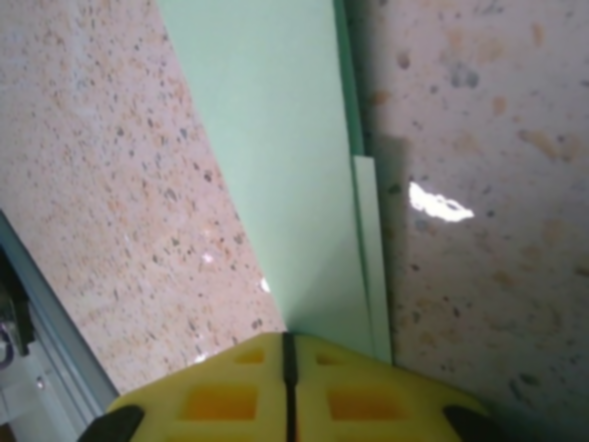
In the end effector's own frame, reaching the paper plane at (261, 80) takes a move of 0.6 centimeters left, 5.4 centimeters up and 1.3 centimeters forward.
